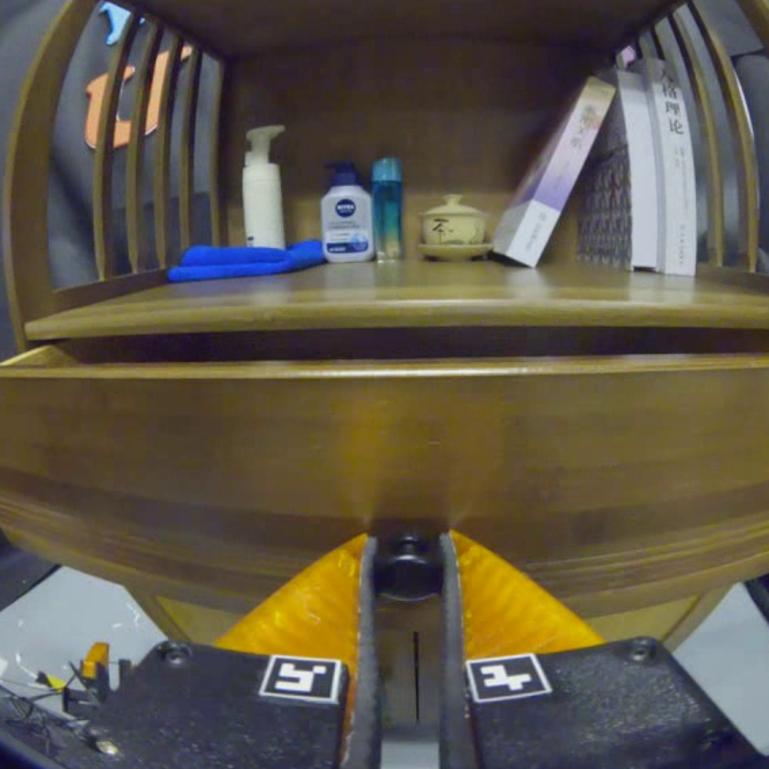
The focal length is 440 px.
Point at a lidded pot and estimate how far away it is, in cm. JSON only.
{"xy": [455, 224], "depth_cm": 43.8}
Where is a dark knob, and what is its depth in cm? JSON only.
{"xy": [408, 564], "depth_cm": 12.9}
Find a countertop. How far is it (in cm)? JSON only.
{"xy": [423, 304], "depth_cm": 20.3}
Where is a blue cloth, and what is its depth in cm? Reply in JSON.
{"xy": [244, 262], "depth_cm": 40.0}
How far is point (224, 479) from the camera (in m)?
0.15
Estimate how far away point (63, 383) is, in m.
0.14
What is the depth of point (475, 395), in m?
0.14
